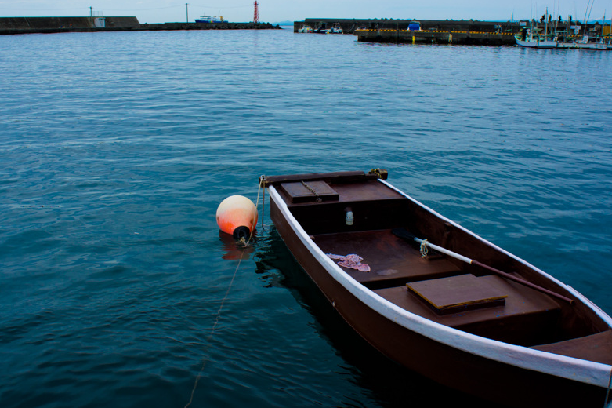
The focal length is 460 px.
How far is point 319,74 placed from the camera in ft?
134

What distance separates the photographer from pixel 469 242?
7.60 meters

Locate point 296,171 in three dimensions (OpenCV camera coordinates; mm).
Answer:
(-323, -1060, 14954)

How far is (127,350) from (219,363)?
137 centimetres

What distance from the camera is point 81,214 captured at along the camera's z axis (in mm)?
10960

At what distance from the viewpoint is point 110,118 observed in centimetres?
2139

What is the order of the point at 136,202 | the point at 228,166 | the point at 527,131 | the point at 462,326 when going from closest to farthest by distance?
the point at 462,326 < the point at 136,202 < the point at 228,166 < the point at 527,131

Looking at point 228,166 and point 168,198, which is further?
point 228,166

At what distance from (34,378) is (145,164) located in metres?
10.0

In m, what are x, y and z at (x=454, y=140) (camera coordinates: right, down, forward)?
(6.13, -2.60, 19.21)

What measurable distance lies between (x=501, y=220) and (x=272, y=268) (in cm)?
606

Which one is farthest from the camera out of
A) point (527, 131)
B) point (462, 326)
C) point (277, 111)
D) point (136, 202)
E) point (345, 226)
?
point (277, 111)

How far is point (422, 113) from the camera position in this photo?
24.9 metres

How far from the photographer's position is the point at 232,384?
19.8 ft

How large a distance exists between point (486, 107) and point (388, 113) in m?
6.04

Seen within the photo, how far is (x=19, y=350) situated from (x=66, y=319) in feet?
2.67

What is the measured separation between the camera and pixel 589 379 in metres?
4.43

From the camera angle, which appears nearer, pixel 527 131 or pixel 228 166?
pixel 228 166

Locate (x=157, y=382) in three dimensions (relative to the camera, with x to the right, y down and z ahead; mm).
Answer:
(-1975, 2361, 5957)

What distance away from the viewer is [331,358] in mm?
6649

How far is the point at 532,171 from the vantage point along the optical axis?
15.2 meters

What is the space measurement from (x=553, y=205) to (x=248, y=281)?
867 centimetres
